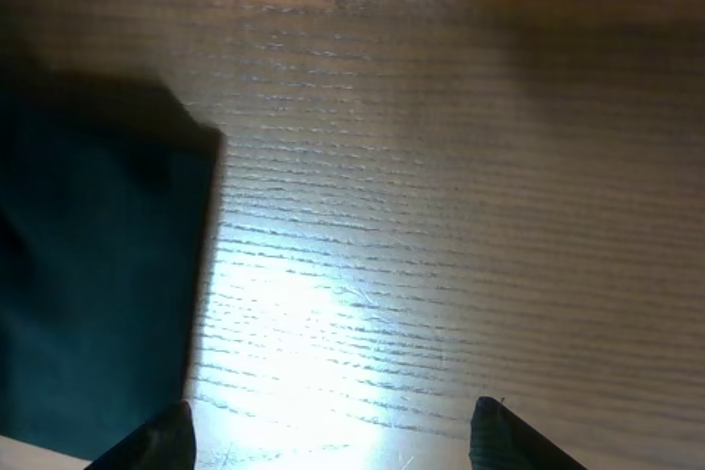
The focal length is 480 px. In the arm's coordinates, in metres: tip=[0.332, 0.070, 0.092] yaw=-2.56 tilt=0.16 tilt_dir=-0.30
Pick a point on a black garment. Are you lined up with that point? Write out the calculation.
Black garment: pixel (33, 210)
Going straight down, the gripper lands at: (358, 272)
Gap right in the image ≈ -0.133 m
Gap up in the image ≈ 0.024 m
Image right, in the arm's axes = (cos(yaw), sin(yaw)) = (cos(-2.56), sin(-2.56)) = (-0.836, -0.549)
Image up, in the arm's axes = (-sin(yaw), cos(yaw)) = (0.549, -0.836)
Move = gap right × image right + gap up × image up = -0.133 × (-0.836, -0.549) + 0.024 × (0.549, -0.836) = (0.124, 0.053) m
Target = tip + move = (0.332, 0.070) + (0.124, 0.053) = (0.456, 0.123) m
Distance to move = √(0.124² + 0.053²) = 0.135 m
Lined up (within 0.02 m)? 0.135 ≥ 0.02, so no
